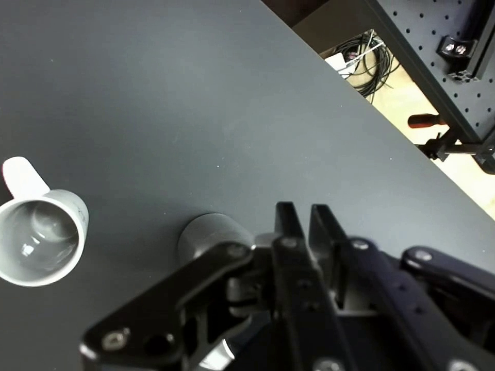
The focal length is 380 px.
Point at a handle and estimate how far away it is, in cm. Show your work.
Position in the image: (26, 184)
Edges: (6, 159), (35, 197)
Apparent size = √((35 − 6)² + (197 − 159)²) = 48 px
True size ≈ 4.6 cm
Depth = focal length × true size / apparent size = 380 × 4.6 / 48 = 36.4 cm
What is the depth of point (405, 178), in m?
0.600
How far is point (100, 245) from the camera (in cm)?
48.6
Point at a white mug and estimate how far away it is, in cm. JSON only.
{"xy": [35, 228], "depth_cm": 45.2}
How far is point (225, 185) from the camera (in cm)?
52.2
